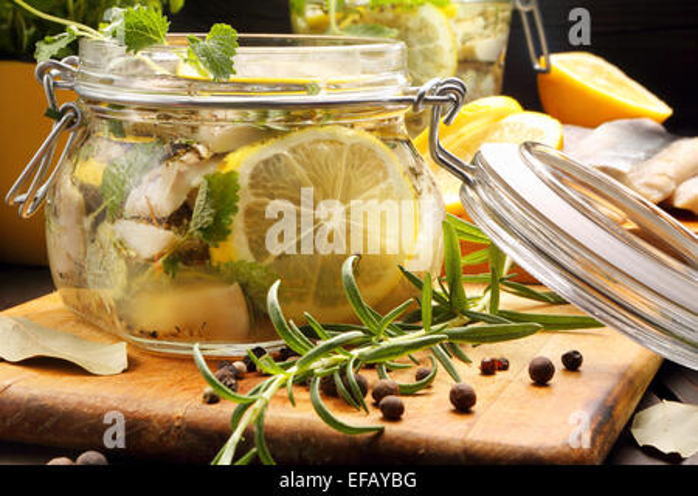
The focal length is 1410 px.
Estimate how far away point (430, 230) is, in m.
0.410
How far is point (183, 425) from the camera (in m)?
0.354
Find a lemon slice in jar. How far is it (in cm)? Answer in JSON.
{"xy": [298, 208], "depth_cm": 38.2}
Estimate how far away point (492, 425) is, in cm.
34.6
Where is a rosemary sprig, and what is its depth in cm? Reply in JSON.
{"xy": [383, 341], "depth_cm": 37.6}
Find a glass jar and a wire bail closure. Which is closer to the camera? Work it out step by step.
Glass jar: at (236, 191), depth ≈ 37.7 cm
Wire bail closure: at (70, 121), depth ≈ 42.3 cm
Compare the depths: 37.7 < 42.3
Closer to the camera: glass jar
